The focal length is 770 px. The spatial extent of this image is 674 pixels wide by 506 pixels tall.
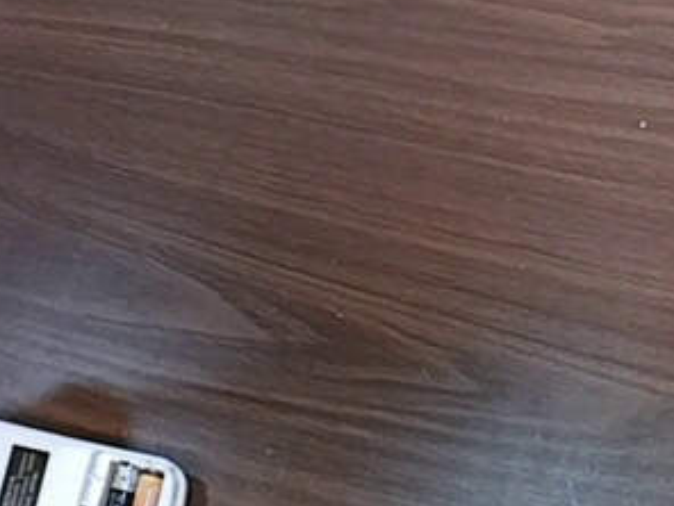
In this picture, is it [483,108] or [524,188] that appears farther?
[483,108]

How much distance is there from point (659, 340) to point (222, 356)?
0.165 meters

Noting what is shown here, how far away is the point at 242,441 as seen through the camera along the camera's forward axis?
0.907ft

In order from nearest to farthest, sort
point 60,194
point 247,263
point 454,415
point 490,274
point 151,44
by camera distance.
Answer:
point 454,415 → point 490,274 → point 247,263 → point 60,194 → point 151,44

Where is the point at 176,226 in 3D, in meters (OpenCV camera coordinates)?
(-0.069, -0.011, 0.328)

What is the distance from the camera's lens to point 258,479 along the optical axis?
0.881ft

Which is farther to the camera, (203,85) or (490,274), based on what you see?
(203,85)

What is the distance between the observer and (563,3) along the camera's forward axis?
35.9 cm

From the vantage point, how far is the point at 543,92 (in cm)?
33.3

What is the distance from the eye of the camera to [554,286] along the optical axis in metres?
0.287

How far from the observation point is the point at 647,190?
30.0 centimetres

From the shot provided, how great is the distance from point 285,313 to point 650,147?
0.168m

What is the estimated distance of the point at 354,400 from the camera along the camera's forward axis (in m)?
0.278

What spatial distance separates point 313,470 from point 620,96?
20.7 cm

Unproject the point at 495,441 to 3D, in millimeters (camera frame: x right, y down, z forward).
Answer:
(55, 66, 262)

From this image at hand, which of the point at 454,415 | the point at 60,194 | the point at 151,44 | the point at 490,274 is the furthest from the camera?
the point at 151,44

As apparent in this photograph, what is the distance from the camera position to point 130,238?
12.94 inches

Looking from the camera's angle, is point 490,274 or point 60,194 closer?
point 490,274

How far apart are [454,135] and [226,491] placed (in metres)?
0.174

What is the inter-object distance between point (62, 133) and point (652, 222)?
279 millimetres

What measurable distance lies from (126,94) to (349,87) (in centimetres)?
11.4

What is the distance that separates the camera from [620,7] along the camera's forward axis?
13.85 inches

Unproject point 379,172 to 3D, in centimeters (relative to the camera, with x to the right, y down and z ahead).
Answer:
(1.8, -3.4, 32.6)
